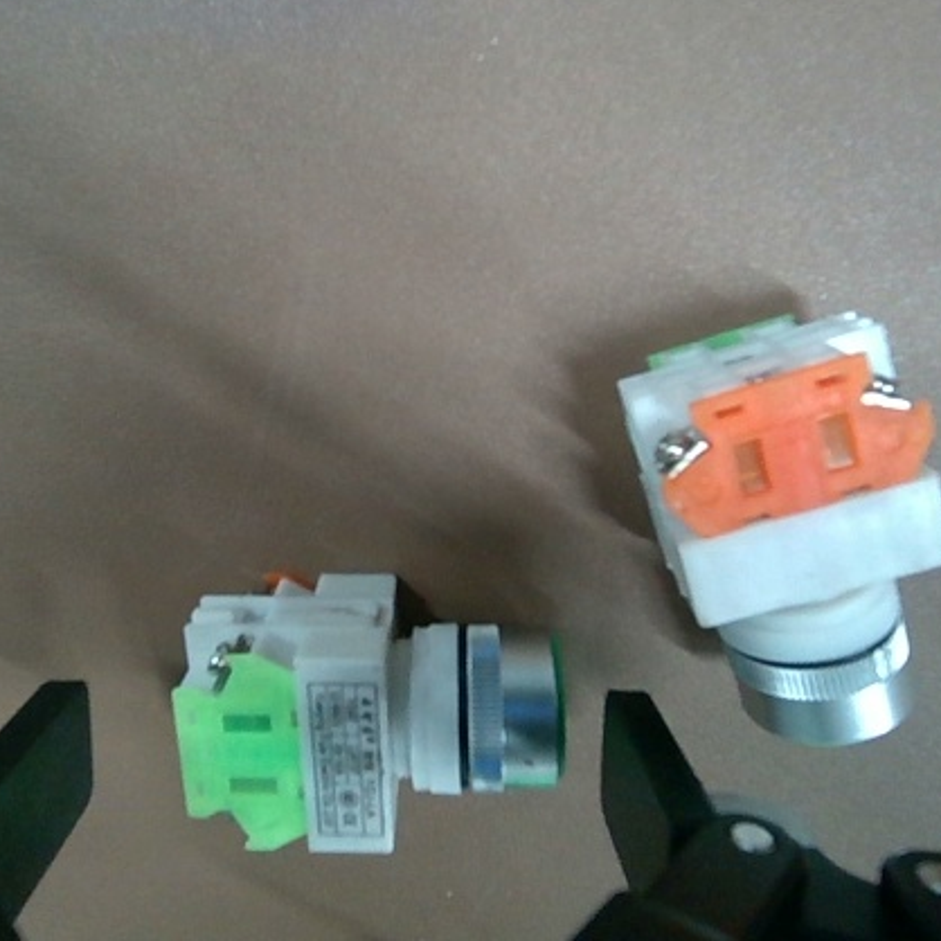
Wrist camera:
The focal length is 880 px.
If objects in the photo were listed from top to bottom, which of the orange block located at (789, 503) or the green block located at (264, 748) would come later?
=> the green block
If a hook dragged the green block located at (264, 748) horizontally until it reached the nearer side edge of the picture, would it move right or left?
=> left
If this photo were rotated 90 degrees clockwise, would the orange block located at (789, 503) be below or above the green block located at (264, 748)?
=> below
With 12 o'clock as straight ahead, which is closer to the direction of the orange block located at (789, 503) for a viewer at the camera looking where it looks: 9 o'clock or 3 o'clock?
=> 3 o'clock
